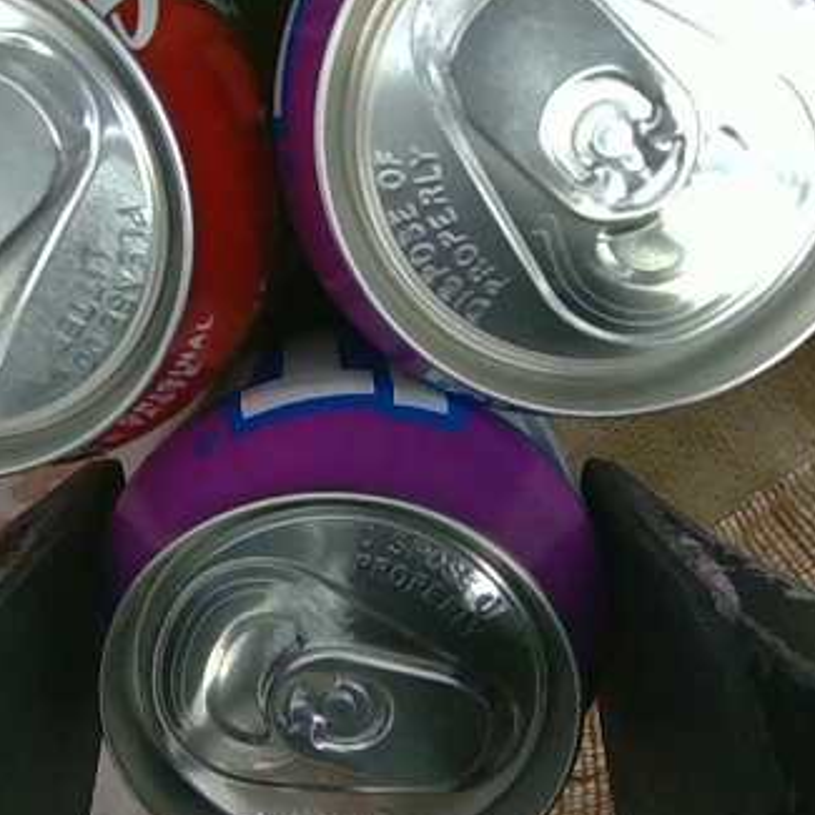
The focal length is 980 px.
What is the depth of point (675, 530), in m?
0.110
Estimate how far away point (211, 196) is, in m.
0.098
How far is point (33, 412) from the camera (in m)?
0.102
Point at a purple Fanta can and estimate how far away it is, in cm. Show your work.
Pixel: (349, 665)
Endpoints: (114, 520), (578, 737)
Size in the image = sqrt((578 - 114)^2 + (737 - 520)^2) = 512 px
True size ≈ 5.6 cm
Distance = focal length * true size / size in the image = 980 * 5.6 / 512 = 10.7 cm
